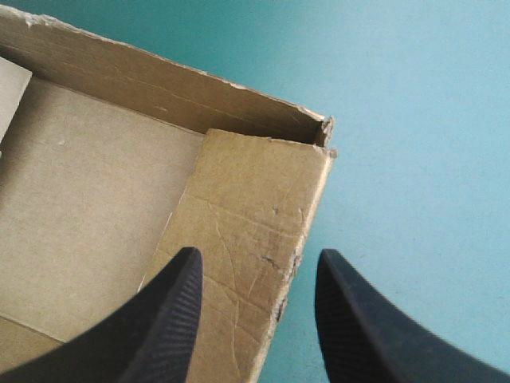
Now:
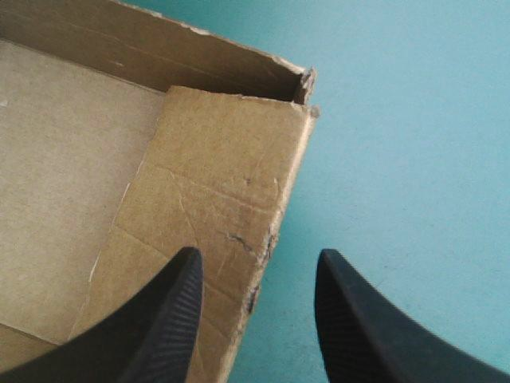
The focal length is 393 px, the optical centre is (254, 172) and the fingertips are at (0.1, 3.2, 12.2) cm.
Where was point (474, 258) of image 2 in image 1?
[479, 285]
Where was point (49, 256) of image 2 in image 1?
[96, 277]
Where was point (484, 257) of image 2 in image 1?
[488, 284]
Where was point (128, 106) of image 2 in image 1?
[169, 145]
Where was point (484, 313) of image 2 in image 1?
[488, 338]
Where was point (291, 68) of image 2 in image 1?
[313, 116]
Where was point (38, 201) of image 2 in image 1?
[88, 228]
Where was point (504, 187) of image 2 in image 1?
[505, 220]
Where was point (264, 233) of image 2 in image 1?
[289, 254]
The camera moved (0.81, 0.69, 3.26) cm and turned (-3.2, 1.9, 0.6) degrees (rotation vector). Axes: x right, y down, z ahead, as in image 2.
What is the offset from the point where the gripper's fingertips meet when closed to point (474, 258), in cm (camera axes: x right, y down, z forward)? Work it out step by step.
Match in image 1: (479, 285)
Lens distortion: small
Without the rotation = (479, 285) rotated by (3.2, -1.9, -0.6) degrees = (460, 258)
Disparity in x = 460 − 474 = -14 px
Pixels from centre = 460 − 254 = 206 px
Depth = (focal length × move right − pixels from centre × move ahead) / disparity = (393 × 0.81 − 206 × 3.26) / (-14) = (318.33 − 671.56) / (-14) = -353.23 / (-14) = 25.2 cm
Right of the camera ≈ 13.9 cm
Down from the camera ≈ 5.5 cm
Offset = (right, down, depth) − fingertips = (13.9, 5.5, 25.2) − (0.1, 3.2, 12.2) = (13.8, 2.3, 13.0) cm
Between the fingers? no
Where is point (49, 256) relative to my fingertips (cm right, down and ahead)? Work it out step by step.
Match in image 1: (96, 277)
Lens distortion: small
Without the rotation = (96, 277) rotated by (3.2, -1.9, -0.6) degrees = (84, 257)
Disparity in x = 84 − 49 = 35 px
Pixels from centre = 84 − 254 = -170 px
Depth = (focal length × move right − pixels from centre × move ahead) / disparity = (393 × 0.81 − (-170) × 3.26) / 35 = (318.33 − (-554.2)) / 35 = 872.53 / 35 = 24.9 cm
Right of the camera ≈ -12.8 cm
Down from the camera ≈ 5.2 cm
Offset = (right, down, depth) − fingertips = (-12.8, 5.2, 24.9) − (0.1, 3.2, 12.2) = (-12.9, 2.0, 12.7) cm
Between the fingers? no
